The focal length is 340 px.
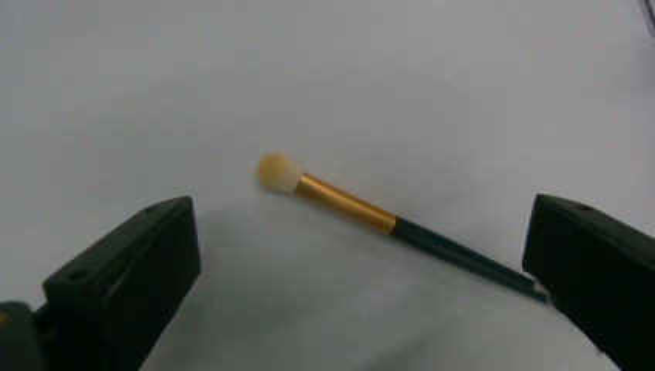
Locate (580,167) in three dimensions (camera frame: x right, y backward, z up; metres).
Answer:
(0.111, -0.147, 0.008)

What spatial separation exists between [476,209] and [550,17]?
0.10 meters

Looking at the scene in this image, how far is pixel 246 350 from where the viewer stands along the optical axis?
106mm

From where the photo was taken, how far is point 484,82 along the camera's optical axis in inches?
5.58

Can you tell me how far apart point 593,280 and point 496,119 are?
84 mm

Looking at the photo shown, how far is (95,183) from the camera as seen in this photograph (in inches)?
4.04

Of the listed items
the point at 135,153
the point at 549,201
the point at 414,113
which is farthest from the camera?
the point at 414,113

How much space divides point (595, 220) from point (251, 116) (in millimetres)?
102

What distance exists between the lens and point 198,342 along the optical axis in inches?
4.05

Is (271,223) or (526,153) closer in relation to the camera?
(271,223)

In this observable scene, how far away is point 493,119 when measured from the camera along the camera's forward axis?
0.459 ft

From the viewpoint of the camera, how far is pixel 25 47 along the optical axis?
104 millimetres

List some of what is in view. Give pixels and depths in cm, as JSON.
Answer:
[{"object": "gold-banded brush", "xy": [348, 204], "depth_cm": 11.6}]

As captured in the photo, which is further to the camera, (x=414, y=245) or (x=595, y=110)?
(x=595, y=110)

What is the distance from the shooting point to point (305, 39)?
0.414 ft

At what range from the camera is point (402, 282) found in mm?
121

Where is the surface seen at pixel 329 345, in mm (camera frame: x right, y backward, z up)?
(1, -112, -53)

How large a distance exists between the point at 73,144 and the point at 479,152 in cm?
14.4
